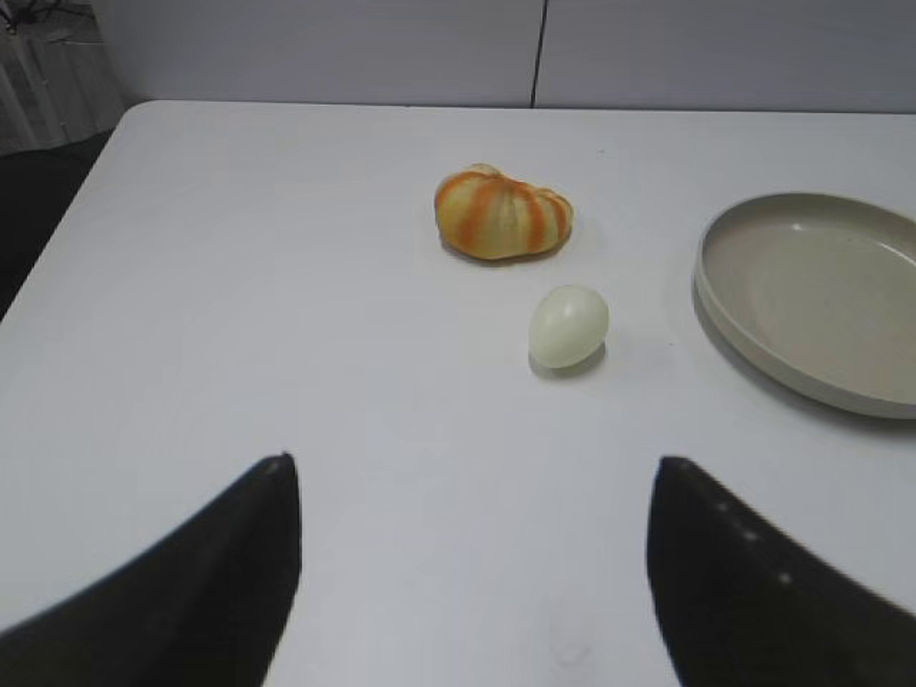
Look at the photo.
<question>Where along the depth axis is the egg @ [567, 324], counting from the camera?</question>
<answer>Approximately 43.9 centimeters</answer>
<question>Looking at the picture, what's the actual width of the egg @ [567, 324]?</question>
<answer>Approximately 4.8 centimeters</answer>
